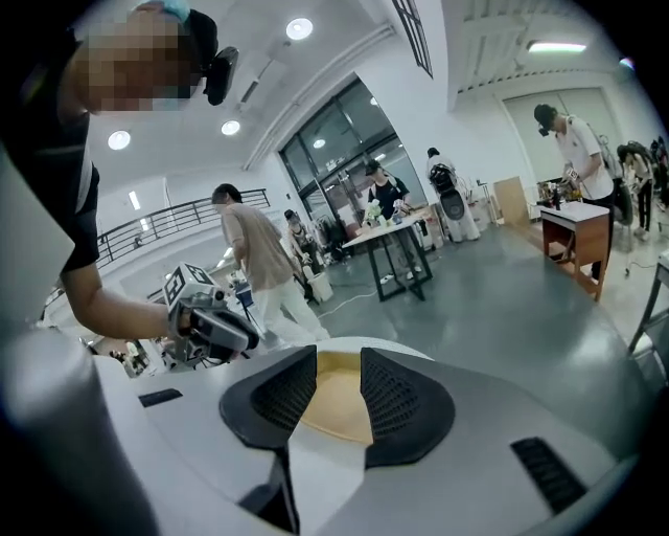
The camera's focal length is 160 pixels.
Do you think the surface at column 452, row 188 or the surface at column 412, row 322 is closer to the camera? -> surface at column 412, row 322
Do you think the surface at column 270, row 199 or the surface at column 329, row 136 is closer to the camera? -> surface at column 329, row 136
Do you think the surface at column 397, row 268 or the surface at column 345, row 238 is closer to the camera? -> surface at column 397, row 268
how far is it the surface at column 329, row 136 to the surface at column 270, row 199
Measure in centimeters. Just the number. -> 312
